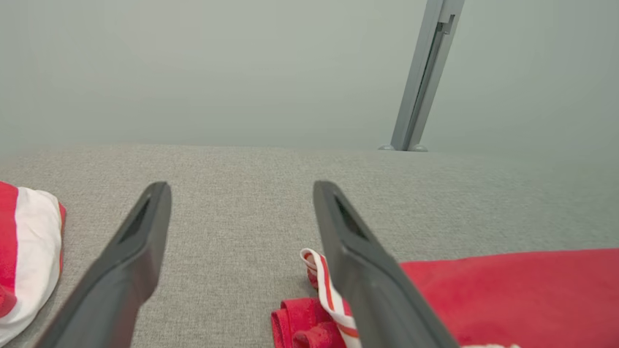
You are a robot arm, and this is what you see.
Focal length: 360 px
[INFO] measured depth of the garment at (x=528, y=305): 0.215 metres
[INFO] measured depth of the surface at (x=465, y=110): 0.799 metres
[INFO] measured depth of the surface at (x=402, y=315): 0.069 metres
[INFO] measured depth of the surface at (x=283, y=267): 0.262 metres
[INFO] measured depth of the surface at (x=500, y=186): 0.416 metres
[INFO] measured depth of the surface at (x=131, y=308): 0.071 metres
